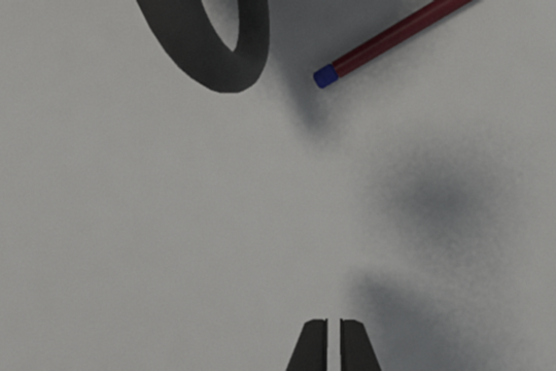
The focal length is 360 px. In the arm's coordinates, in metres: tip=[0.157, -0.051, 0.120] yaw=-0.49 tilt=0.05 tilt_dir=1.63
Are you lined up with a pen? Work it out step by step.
Pen: at (386, 40)
Spot straight below the gripper: (337, 225)
Gap right in the image ≈ 0.019 m
Gap up in the image ≈ 0.081 m
Image right, in the arm's axes = (cos(yaw), sin(yaw)) = (cos(-0.49), sin(-0.49)) = (0.882, -0.471)
Image up, in the arm's axes = (-sin(yaw), cos(yaw)) = (0.471, 0.882)
Move = gap right × image right + gap up × image up = 0.019 × (0.882, -0.471) + 0.081 × (0.471, 0.882) = (0.055, 0.062) m
Goal = tip + move = (0.157, -0.051) + (0.055, 0.062) = (0.212, 0.011) m
Distance to move = √(0.055² + 0.062²) = 0.083 m
Lined up (within 0.02 m)? 0.083 ≥ 0.02, so no
